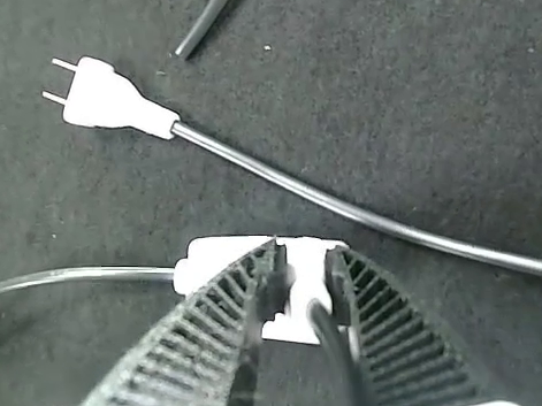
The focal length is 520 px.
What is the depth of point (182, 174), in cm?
18.3
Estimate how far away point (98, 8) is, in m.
0.192
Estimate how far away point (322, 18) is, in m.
0.167
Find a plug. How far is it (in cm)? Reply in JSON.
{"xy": [105, 104], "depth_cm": 18.0}
